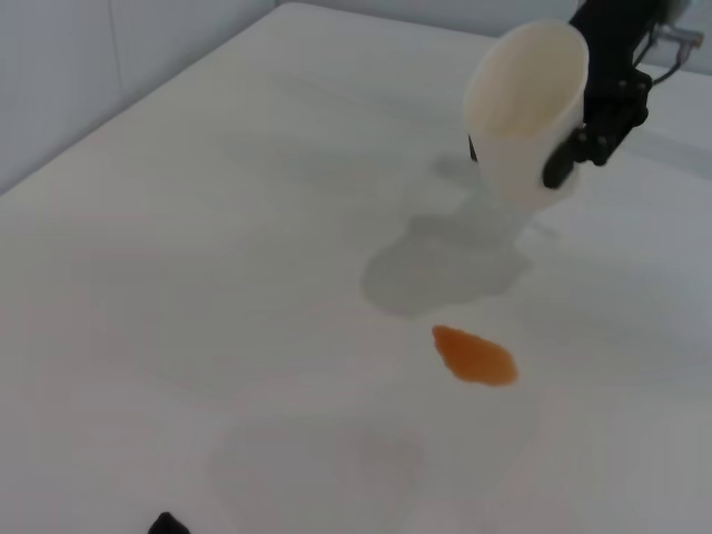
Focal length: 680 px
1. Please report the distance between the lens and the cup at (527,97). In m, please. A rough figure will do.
0.38
